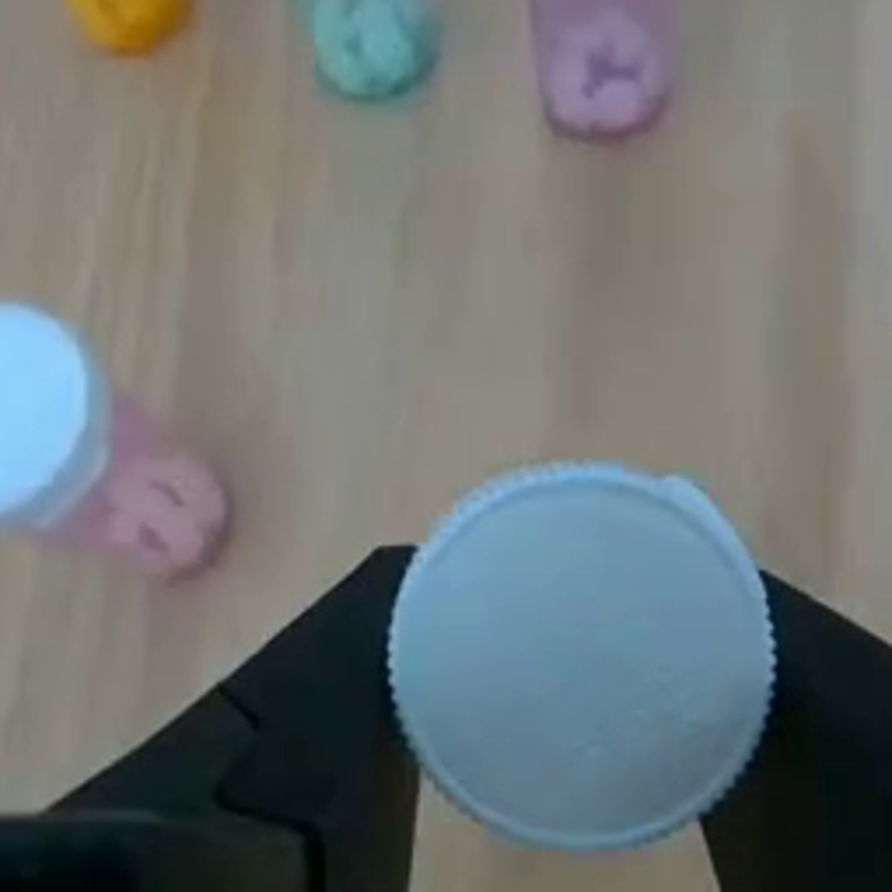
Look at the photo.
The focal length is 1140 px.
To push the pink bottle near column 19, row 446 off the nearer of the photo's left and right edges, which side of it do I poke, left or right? Right
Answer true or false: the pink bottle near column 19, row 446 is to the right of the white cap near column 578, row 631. False
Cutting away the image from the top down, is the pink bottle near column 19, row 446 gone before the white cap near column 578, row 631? Yes
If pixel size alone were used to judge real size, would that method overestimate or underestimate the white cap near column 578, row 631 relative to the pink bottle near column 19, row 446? Overestimate
